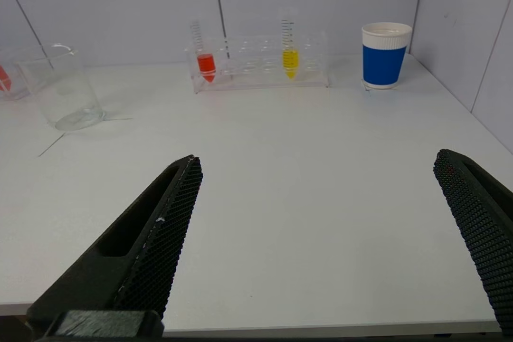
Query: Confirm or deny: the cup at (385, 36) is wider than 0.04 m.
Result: yes
